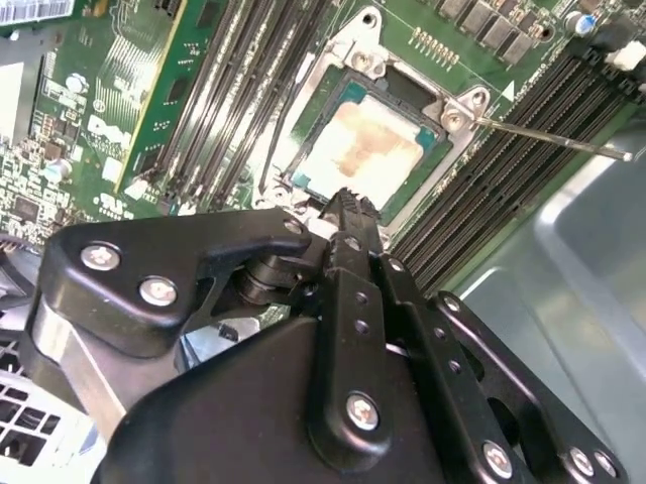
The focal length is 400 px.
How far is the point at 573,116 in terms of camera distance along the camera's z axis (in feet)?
0.553

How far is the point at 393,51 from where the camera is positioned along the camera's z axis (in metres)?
0.159

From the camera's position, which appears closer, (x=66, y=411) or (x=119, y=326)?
(x=119, y=326)

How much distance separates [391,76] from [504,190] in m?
0.077

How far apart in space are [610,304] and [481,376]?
81 millimetres

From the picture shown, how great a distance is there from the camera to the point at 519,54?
0.153 m

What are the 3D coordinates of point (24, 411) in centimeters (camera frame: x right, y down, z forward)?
(-16.4, 9.5, 21.9)

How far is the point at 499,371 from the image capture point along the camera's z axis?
3.99 inches

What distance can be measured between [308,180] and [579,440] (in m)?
0.137

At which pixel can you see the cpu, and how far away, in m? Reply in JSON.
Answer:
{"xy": [357, 152], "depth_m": 0.174}

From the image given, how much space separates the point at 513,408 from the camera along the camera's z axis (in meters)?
0.097

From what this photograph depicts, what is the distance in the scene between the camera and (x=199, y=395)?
0.191 feet

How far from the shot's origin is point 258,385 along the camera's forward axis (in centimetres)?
6.5

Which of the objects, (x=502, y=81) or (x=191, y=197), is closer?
(x=502, y=81)

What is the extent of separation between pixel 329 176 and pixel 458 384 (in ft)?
0.393

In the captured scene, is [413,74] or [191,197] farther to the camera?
[191,197]

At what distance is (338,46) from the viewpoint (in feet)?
0.516

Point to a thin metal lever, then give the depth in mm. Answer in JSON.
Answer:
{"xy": [556, 141], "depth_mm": 127}

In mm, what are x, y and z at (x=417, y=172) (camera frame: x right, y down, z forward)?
(45, -31, 187)
